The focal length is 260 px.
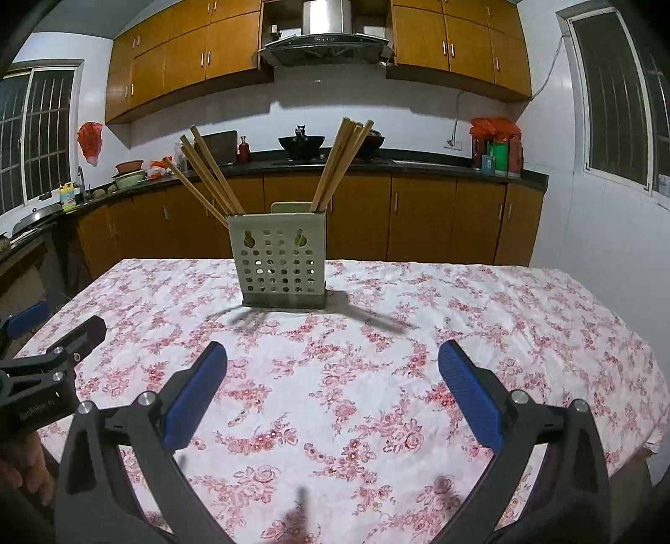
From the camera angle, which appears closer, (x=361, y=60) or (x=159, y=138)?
(x=361, y=60)

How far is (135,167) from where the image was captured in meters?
1.683

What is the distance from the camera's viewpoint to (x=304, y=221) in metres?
0.312

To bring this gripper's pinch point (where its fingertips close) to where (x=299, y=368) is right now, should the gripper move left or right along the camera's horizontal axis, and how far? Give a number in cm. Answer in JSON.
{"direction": "left", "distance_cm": 3.9}

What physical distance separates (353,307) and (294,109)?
1.893m

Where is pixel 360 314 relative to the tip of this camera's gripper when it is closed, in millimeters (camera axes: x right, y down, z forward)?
(38, 22, 235)

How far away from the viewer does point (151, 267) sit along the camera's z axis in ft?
1.634

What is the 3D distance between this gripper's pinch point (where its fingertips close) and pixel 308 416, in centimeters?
13.1

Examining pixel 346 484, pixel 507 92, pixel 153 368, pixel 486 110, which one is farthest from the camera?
pixel 486 110

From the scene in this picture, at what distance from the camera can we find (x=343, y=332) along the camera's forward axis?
326 mm

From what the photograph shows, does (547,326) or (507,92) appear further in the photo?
(507,92)

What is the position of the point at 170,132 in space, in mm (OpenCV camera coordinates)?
(-1491, -1292, 1744)

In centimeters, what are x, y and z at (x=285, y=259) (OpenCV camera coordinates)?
(-6.4, -1.9, 34.1)

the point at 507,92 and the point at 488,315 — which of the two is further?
the point at 507,92

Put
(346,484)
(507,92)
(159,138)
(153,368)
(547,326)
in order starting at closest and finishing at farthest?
(346,484), (153,368), (547,326), (507,92), (159,138)

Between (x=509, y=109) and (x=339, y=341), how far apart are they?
2.434 meters

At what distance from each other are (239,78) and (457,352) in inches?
82.66

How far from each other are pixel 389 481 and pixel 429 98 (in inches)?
87.55

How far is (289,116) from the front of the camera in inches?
67.55

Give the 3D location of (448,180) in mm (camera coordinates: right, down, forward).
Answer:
(688, -557, 1364)

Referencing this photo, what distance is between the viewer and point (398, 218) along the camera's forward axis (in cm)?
149.4

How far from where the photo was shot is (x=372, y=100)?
1637mm

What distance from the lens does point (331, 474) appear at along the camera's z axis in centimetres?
16.0

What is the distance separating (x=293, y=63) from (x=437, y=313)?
203.2 centimetres

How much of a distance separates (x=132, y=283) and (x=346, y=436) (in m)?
0.512

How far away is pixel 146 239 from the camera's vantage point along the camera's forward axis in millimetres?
1621

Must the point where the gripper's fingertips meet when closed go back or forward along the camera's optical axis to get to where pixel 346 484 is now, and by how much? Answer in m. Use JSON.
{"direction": "forward", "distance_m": 0.023}
